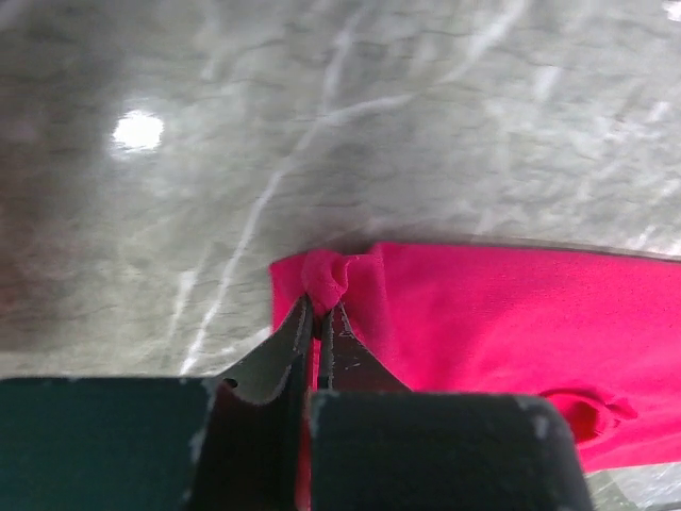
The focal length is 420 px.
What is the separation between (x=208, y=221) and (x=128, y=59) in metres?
0.053

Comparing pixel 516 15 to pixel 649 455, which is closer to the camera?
pixel 516 15

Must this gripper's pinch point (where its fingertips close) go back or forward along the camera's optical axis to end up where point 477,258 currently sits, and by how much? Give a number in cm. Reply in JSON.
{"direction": "forward", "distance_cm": 2.5}

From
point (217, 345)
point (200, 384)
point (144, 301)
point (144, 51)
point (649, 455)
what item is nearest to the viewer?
point (200, 384)

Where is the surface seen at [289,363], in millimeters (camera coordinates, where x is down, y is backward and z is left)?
(22, -87, 10)

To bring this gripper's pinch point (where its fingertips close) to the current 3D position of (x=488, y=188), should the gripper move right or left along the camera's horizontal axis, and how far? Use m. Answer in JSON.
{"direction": "right", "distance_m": 0.063}

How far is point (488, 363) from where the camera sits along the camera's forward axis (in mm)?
206

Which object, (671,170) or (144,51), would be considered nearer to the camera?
(144,51)

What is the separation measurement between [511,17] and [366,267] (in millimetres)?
94

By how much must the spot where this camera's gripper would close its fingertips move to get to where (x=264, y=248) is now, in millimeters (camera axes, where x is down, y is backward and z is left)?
(-21, -3, 21)

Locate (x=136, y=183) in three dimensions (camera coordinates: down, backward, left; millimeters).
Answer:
(-23, -129, 63)

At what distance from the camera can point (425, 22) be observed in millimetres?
120

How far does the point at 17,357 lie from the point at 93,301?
0.132 feet

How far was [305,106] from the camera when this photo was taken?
12.7 cm

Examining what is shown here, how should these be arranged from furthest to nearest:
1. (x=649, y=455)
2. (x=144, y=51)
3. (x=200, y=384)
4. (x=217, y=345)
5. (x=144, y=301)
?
(x=649, y=455), (x=217, y=345), (x=144, y=301), (x=144, y=51), (x=200, y=384)

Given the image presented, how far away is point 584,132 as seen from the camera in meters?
0.154

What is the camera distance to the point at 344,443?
0.031 metres

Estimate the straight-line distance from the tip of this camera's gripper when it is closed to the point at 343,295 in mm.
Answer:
15

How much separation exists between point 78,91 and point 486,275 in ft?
0.521

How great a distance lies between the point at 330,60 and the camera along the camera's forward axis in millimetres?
120

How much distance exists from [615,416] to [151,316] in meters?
0.271

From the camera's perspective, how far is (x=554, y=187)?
166mm

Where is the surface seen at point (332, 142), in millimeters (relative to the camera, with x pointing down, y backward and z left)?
(-38, -135, 2)

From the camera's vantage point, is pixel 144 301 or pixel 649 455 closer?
pixel 144 301

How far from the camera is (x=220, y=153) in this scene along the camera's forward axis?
12.9cm

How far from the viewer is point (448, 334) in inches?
7.49
